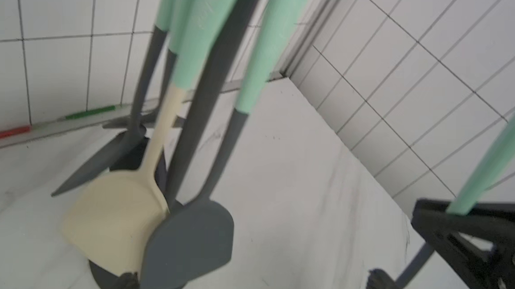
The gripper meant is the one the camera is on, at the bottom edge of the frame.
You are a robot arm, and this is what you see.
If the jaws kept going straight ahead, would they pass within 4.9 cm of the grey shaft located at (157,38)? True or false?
false

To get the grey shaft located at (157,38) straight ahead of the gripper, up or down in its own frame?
up

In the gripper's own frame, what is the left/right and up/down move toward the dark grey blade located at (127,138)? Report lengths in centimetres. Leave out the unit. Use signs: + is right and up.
(-11.2, -5.9)

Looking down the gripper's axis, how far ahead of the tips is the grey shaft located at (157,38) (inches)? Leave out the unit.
5.4

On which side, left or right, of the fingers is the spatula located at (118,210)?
left

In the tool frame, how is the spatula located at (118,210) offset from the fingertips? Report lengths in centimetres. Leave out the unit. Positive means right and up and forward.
(-11.4, -10.5, 13.9)

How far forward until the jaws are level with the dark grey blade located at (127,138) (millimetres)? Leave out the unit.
178

